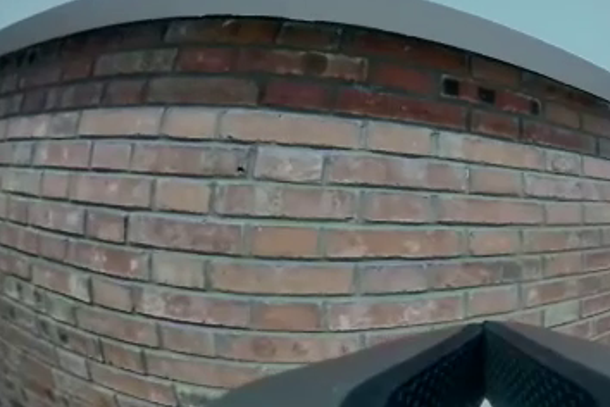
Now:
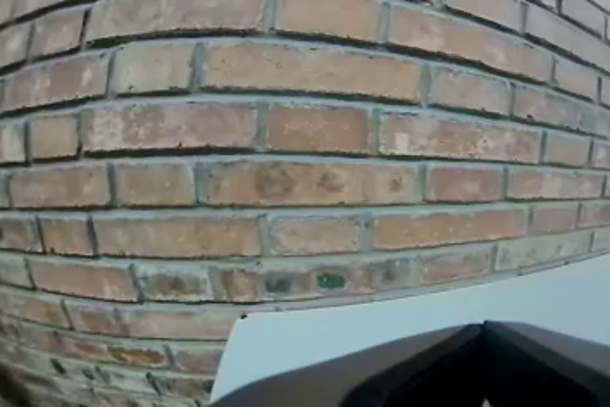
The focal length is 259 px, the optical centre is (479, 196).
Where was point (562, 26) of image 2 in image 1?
[474, 202]
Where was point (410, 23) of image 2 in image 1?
[340, 239]
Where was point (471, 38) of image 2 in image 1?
[389, 239]
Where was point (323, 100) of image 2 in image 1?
[289, 299]
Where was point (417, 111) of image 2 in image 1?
[354, 299]
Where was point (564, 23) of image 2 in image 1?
[475, 198]
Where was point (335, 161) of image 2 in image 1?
[301, 335]
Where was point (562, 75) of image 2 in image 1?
[478, 242]
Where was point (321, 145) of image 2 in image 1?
[291, 326]
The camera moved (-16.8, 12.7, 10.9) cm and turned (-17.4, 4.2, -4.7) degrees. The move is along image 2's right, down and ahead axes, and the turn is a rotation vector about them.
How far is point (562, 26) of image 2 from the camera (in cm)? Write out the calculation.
Match in image 1: (474, 202)
Lens distortion: too large to triangulate
Depth by eye ≈ 35.1 cm
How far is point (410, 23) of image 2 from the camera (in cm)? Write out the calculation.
Match in image 1: (340, 239)
Lens distortion: too large to triangulate
Depth by eye ≈ 25.4 cm
